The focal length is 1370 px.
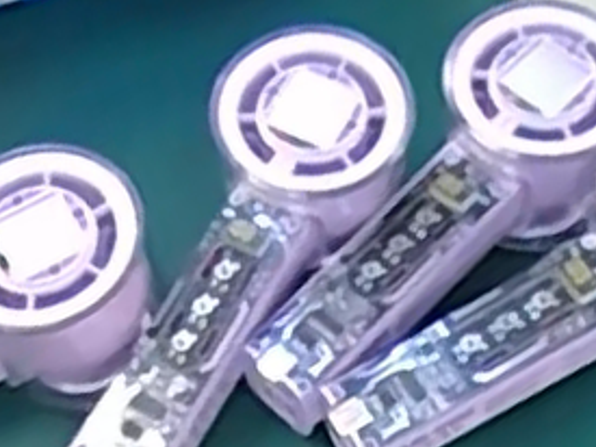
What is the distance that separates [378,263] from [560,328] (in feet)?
0.181

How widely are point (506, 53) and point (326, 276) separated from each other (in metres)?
0.088

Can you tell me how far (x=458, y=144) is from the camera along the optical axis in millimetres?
415

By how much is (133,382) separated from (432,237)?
0.317 ft

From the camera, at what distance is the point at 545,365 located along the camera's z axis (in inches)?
15.18

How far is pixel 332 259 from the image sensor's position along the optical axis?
402 millimetres

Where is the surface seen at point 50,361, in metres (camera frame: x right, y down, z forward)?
(-0.070, 0.039, 0.383)

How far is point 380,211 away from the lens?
41.0cm

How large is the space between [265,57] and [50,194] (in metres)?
0.077

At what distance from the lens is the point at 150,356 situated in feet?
1.225

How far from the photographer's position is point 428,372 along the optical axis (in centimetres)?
37.7

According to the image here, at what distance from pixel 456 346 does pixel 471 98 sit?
0.260 ft

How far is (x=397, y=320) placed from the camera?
15.44 inches

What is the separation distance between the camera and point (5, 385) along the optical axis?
39.8cm

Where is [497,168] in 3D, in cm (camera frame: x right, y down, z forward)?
(5.9, -1.6, 40.8)

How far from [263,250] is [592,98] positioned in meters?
0.108

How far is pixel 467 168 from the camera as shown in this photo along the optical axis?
0.412 metres

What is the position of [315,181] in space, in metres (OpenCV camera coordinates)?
(0.005, -0.012, 0.393)
